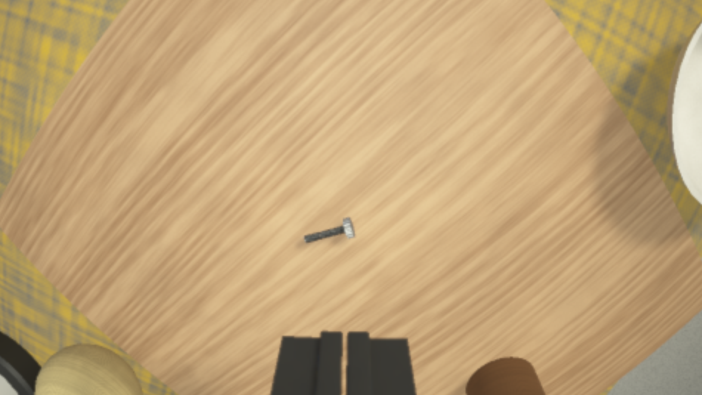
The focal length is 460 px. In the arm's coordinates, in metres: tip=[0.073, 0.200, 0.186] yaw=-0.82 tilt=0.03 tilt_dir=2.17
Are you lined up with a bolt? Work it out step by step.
Bolt: at (333, 231)
Spot straight below the gripper: (353, 202)
Offset right in the picture ≈ -0.009 m
Offset up in the picture ≈ -0.012 m
Picture right, in the arm's axes = (cos(yaw), sin(yaw)) = (cos(-0.82), sin(-0.82)) = (0.682, -0.731)
Picture up, in the arm's axes = (-sin(yaw), cos(yaw)) = (0.731, 0.682)
Move = offset right × picture right + offset up × picture up = -0.009 × (0.682, -0.731) + (-0.012) × (0.731, 0.682) = (-0.015, -0.002) m
Target = tip + move = (0.073, 0.200) + (-0.015, -0.002) = (0.058, 0.198) m
Distance to move = √((-0.015)² + (-0.002)²) = 0.015 m
Lined up (within 0.02 m)? 0.015 < 0.02, so yes
